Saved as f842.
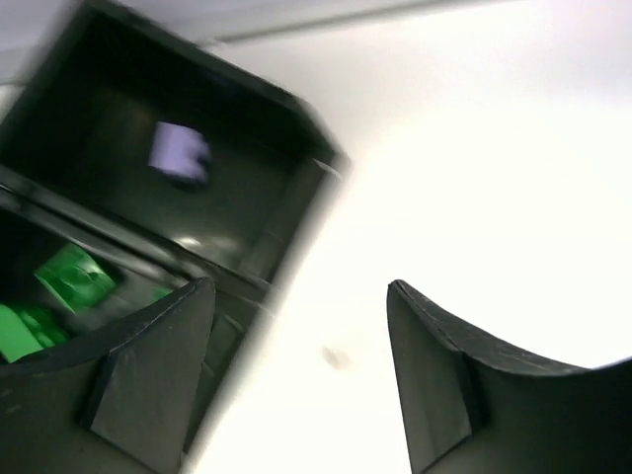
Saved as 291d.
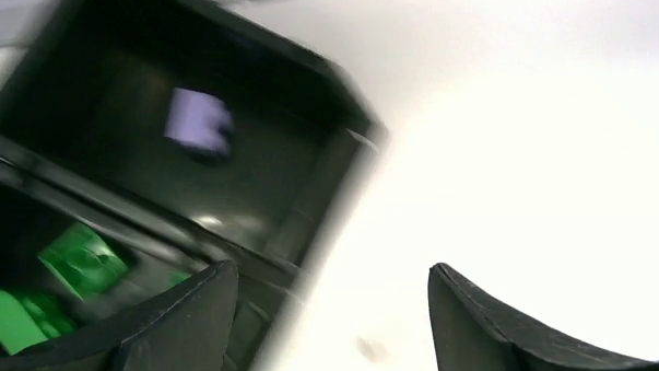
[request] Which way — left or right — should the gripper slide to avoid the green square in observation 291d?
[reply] right
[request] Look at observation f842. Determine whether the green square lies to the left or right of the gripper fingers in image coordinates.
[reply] left
